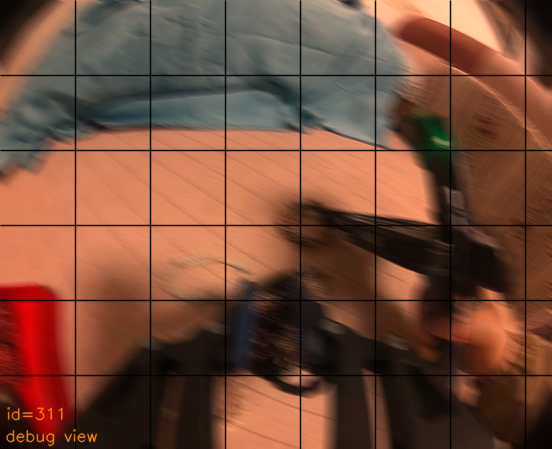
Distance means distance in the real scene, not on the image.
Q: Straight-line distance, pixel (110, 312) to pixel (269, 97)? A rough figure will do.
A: About 42 cm
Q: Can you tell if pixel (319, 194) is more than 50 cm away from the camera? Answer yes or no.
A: No
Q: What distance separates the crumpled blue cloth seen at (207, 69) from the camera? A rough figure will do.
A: About 27 cm
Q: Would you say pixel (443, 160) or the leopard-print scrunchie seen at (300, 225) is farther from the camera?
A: The leopard-print scrunchie seen at (300, 225)
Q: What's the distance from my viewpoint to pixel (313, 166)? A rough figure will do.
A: About 30 cm
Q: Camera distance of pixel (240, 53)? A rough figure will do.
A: About 26 cm
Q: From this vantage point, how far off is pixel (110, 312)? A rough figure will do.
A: About 13 cm
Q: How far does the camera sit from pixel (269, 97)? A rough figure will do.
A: About 35 cm
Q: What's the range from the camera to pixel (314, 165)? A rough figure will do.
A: About 30 cm
